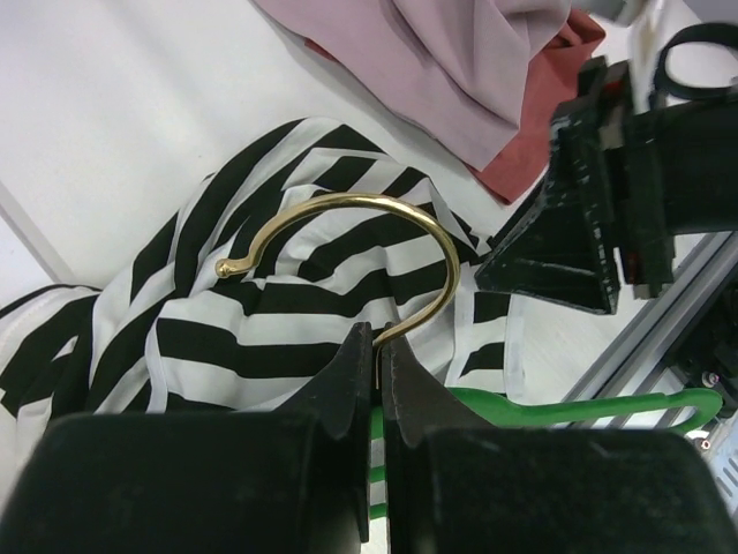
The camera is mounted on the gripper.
- the spot at pixel (361, 268) vs the spot at pixel (284, 69) closest: the spot at pixel (361, 268)
- camera-to-spot at pixel (13, 286) distance: 26 cm
- Distance (the spot at pixel (361, 268), the spot at pixel (182, 317)): 12 cm
- distance camera to the spot at pixel (102, 382): 23 cm
- distance camera to the spot at pixel (182, 317): 23 cm
- the spot at pixel (13, 286) to the spot at pixel (434, 254) straight line: 25 cm
- the spot at pixel (23, 195) ↔ the spot at pixel (102, 382) distance: 15 cm
